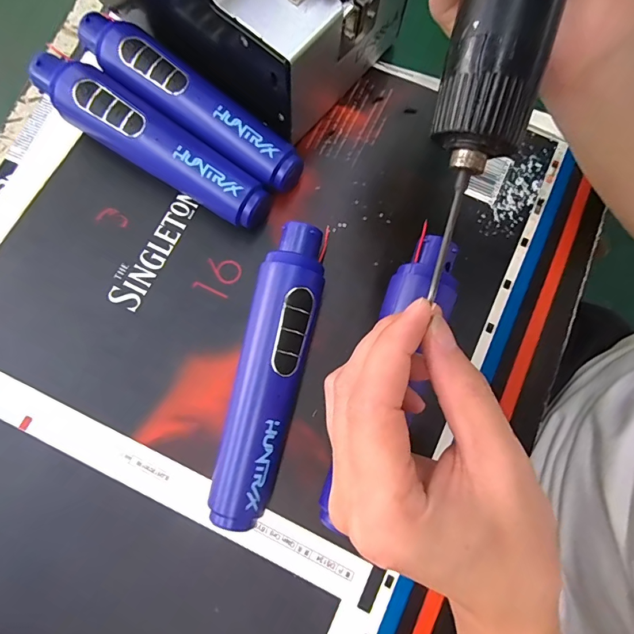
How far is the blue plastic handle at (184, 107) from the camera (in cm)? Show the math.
Endpoints: (81, 19), (297, 181)
True size ≈ 18.2 cm
Size in pixels = √((297 − 81)² + (181 − 19)²) = 270 px
Focal length ≈ 410 px
Depth = focal length × true size ÷ size in pixels = 410 × 18.2 ÷ 270 = 27.6 cm
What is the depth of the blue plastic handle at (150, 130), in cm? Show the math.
Endpoints: (32, 59), (263, 221)
True size ≈ 18.6 cm
Size in pixels = √((263 − 32)² + (221 − 59)²) = 282 px
Depth = focal length × true size ÷ size in pixels = 410 × 18.6 ÷ 282 = 27.0 cm
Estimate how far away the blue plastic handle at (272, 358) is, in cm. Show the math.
Endpoints: (305, 222), (232, 532)
True size ≈ 18.9 cm
Size in pixels = √((305 − 232)² + (532 − 222)²) = 318 px
Depth = focal length × true size ÷ size in pixels = 410 × 18.9 ÷ 318 = 24.4 cm
